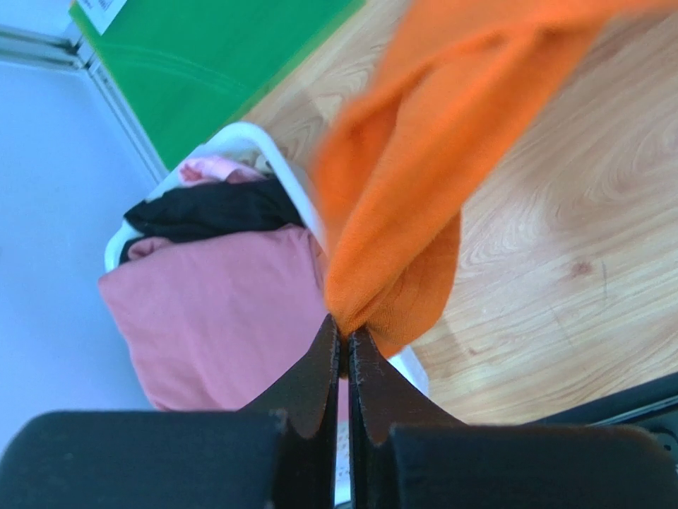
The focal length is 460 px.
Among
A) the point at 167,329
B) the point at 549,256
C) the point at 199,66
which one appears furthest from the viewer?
the point at 199,66

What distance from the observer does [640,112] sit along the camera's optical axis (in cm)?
35.7

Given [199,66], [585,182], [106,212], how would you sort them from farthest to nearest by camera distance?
1. [106,212]
2. [199,66]
3. [585,182]

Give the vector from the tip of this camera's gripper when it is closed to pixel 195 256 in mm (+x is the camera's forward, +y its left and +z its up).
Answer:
(264, 131, 18)

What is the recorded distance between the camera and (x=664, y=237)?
0.367m

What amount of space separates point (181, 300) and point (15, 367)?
0.159 metres

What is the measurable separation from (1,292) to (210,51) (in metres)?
0.326

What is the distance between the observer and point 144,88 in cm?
56.5

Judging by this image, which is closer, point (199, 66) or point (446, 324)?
point (446, 324)

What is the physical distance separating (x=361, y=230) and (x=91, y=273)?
48.4 centimetres

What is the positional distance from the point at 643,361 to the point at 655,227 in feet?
0.390

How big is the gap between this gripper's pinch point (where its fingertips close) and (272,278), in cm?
26.1

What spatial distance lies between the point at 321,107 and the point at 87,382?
14.27 inches

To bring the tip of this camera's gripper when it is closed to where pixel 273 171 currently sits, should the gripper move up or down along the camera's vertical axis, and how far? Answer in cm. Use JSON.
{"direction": "up", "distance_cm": 9.4}

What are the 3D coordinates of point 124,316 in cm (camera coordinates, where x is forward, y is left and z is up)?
(44.6, 20.8, -6.0)

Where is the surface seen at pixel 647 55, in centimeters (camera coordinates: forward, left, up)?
(34.7, -23.8, 15.3)

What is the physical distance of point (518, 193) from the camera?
0.409 m

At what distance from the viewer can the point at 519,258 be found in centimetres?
42.1

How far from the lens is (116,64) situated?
57.5cm

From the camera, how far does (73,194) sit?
1.812 ft

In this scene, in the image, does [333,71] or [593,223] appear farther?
[333,71]

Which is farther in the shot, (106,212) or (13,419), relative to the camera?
(106,212)

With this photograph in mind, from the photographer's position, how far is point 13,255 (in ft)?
1.534

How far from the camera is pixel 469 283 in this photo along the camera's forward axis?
1.463 ft

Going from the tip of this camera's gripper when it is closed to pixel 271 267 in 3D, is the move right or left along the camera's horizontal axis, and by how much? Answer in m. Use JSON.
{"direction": "left", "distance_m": 0.061}

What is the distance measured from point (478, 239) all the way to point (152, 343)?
1.104ft

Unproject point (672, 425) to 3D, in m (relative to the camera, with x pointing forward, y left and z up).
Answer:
(0.392, -0.294, -0.151)
